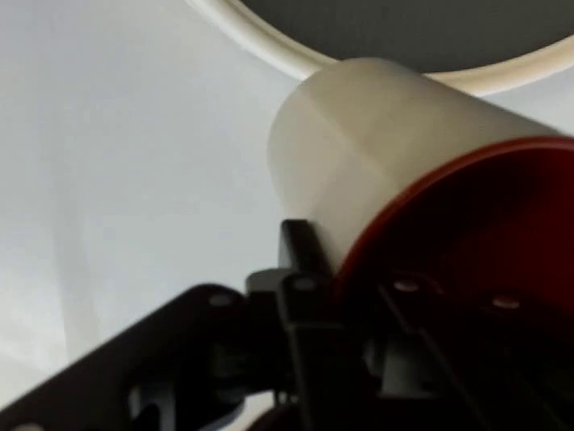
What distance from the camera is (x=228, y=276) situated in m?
0.46

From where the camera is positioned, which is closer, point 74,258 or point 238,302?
point 238,302

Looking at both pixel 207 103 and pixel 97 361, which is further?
pixel 207 103

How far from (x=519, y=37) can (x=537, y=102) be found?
96mm

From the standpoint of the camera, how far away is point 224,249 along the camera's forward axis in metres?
0.44

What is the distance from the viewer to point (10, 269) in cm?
37.3

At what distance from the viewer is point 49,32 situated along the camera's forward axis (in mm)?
282

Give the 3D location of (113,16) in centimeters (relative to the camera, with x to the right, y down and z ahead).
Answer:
(-8.7, -10.1, 28.9)

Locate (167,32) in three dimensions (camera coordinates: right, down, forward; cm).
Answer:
(-6.3, -9.7, 30.7)

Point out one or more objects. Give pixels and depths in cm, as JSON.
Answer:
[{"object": "mug", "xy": [546, 227], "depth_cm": 18.7}]

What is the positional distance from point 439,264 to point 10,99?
0.23m

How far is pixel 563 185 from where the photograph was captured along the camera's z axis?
0.577ft

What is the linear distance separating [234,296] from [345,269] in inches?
1.29

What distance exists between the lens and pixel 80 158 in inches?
13.30

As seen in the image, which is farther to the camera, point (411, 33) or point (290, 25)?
point (411, 33)

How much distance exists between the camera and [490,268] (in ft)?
0.66

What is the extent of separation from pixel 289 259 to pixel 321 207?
21 mm

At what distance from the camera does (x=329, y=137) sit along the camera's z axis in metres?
0.18
